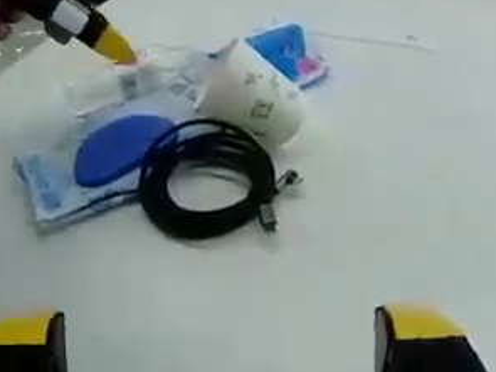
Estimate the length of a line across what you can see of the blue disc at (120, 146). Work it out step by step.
Actual size ≈ 10.6 cm
Edge pixels: (75, 172), (168, 119)
Apparent size = √((168 - 75)² + (172 - 119)²) = 107 px
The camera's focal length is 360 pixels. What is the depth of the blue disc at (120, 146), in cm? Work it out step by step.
Depth = focal length × actual size / apparent size = 360 × 10.6 / 107 = 35.7 cm
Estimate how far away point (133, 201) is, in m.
0.294
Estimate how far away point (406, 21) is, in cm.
52.8
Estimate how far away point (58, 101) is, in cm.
45.1
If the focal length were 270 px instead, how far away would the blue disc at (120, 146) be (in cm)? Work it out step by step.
Depth = focal length × actual size / apparent size = 270 × 10.6 / 107 = 26.7 cm
